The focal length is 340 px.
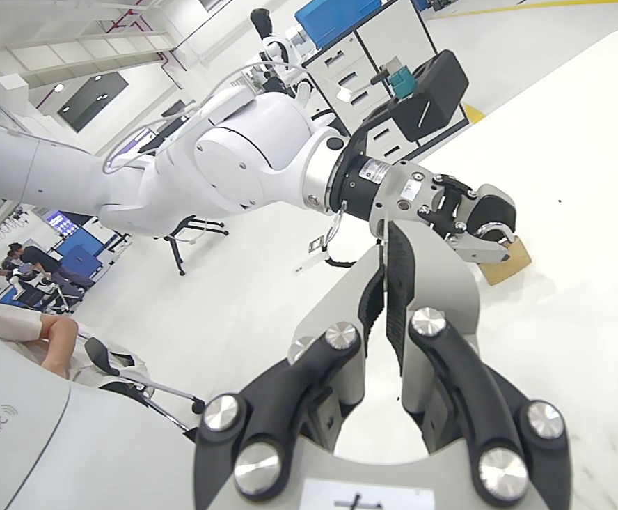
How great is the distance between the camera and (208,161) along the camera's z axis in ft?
1.024

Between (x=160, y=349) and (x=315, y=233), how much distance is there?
1517 mm

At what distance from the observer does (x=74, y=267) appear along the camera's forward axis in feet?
15.757

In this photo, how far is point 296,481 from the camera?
58mm

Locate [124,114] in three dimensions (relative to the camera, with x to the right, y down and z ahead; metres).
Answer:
(-2.892, -2.213, 5.615)

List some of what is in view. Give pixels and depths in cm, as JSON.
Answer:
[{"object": "lock", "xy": [506, 262], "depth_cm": 27.0}]

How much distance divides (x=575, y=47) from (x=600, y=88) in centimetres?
224.9

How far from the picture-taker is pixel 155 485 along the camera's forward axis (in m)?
0.350

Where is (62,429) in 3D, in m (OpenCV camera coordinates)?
(-0.227, 0.161, 0.333)

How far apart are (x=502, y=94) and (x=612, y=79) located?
2.069 meters

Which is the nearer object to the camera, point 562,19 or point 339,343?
point 339,343

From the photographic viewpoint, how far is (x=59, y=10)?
4.434 meters

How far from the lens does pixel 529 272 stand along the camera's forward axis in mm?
264

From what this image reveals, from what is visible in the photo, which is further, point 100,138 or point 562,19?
point 100,138

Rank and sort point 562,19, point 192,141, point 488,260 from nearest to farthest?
1. point 488,260
2. point 192,141
3. point 562,19

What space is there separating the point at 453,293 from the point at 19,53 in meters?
6.094

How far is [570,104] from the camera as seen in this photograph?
14.91 inches

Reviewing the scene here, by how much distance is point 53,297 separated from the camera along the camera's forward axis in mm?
4710
